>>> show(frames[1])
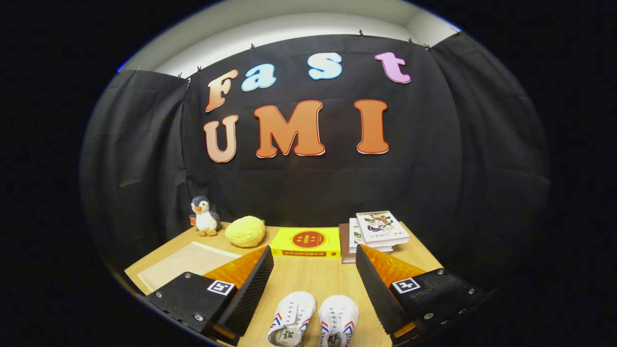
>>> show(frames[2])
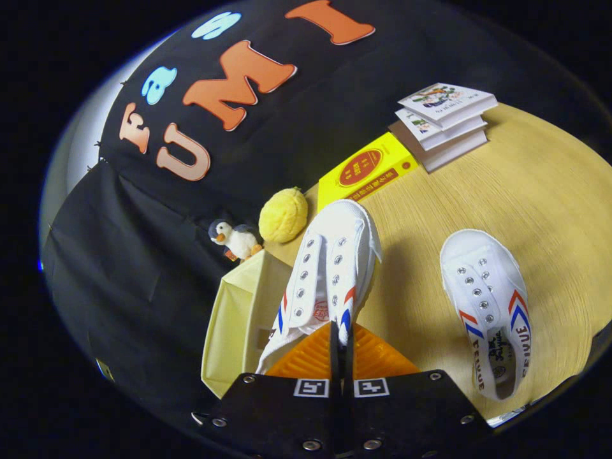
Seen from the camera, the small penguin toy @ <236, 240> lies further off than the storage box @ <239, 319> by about 36.1 centimeters.
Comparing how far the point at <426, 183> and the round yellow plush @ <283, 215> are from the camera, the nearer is the point at <426, 183>.
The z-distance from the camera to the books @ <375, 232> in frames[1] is 47.9 centimeters.
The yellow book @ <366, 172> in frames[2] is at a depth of 44.2 centimeters.
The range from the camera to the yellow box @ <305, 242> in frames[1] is 54.5 centimeters.
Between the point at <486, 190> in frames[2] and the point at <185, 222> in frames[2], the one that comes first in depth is the point at <486, 190> in frames[2].
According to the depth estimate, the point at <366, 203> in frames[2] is 44.5 centimeters from the camera.
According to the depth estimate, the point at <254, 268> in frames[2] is 32.4 centimeters from the camera.
